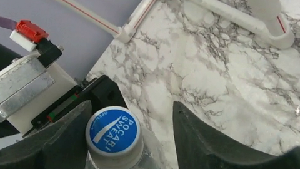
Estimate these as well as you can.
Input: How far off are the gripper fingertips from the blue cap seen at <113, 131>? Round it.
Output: About 3 cm.
